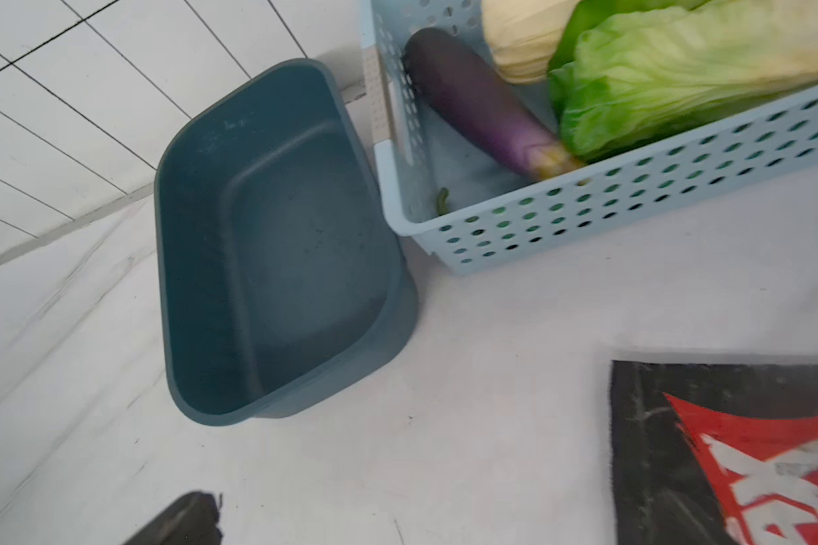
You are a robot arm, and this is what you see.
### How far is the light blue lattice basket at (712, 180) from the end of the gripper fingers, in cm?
23.6 cm

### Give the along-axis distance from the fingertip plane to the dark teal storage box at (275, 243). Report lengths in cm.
28.2 cm

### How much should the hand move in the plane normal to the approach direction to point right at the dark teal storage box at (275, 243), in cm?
13.8 cm left / 6.8 cm down

